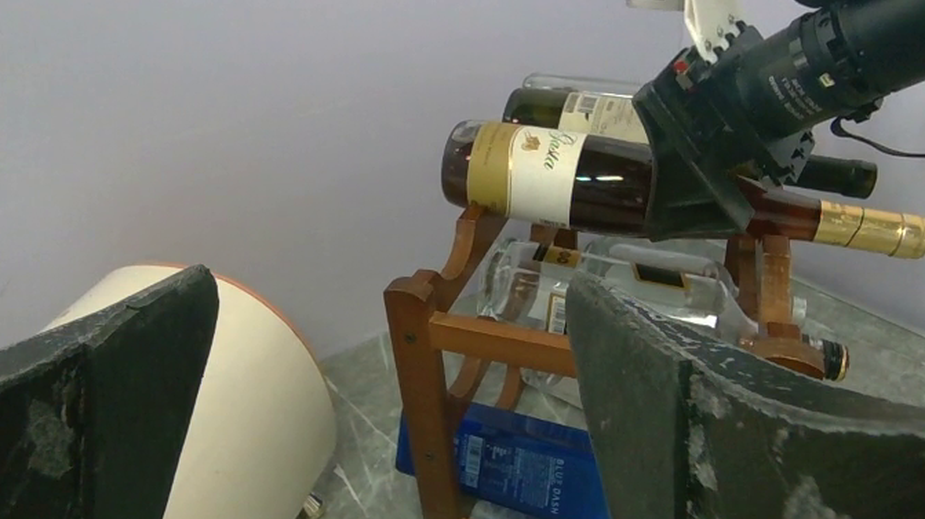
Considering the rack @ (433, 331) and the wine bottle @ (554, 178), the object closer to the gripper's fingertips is the rack.
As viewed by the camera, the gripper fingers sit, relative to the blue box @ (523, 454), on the left.
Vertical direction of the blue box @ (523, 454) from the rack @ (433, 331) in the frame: down
